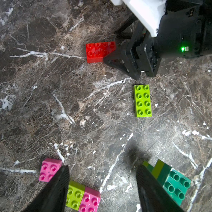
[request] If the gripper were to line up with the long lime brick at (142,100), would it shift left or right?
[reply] right
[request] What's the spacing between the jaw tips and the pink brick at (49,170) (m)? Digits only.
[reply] 0.163
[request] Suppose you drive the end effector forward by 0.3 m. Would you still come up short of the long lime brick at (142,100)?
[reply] no
